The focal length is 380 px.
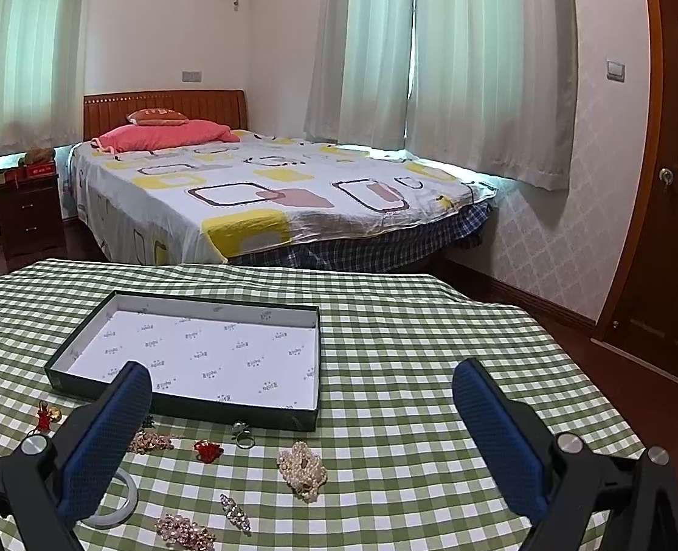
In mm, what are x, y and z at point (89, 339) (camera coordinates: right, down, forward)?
(-350, 94, 437)

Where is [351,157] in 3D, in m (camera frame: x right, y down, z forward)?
(0.070, -0.610, 1.868)

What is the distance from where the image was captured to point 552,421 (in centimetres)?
39.5

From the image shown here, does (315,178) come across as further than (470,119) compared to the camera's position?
No

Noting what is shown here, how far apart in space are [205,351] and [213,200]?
1.747ft

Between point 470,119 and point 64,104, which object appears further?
point 64,104

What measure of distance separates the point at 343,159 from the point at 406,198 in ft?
1.854

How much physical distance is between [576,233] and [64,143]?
9.852 ft

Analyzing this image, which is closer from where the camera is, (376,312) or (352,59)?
(376,312)

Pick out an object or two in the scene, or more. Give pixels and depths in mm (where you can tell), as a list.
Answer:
- ring (242, 433)
- crystal clip (235, 512): 269 mm

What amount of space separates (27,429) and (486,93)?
187.9 cm

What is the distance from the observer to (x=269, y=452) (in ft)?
1.113

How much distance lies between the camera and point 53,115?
1736 millimetres

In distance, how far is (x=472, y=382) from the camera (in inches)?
3.95

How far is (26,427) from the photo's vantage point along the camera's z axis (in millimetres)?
281

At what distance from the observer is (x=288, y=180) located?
122.0 cm

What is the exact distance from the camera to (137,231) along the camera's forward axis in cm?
99.3

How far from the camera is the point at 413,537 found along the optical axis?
0.858 ft
